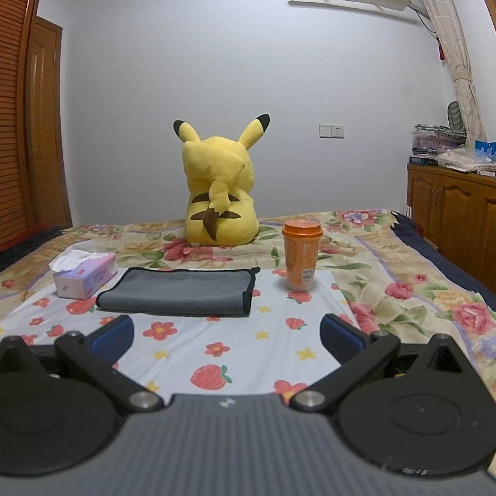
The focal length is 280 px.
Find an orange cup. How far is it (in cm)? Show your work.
Position in the image: (302, 235)
Opposite edges: (302, 218), (302, 290)
Apparent span = 290 - 218 = 72 px
True span ~ 14.3 cm
Distance from the camera = focal length * true span / apparent span = 280 * 14.3 / 72 = 55.6 cm
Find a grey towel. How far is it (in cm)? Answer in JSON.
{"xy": [179, 293], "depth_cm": 53.4}
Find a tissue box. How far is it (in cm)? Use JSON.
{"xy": [79, 283], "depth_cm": 53.4}
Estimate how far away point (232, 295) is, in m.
0.494
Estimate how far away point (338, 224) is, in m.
1.031
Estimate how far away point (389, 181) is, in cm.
171.2
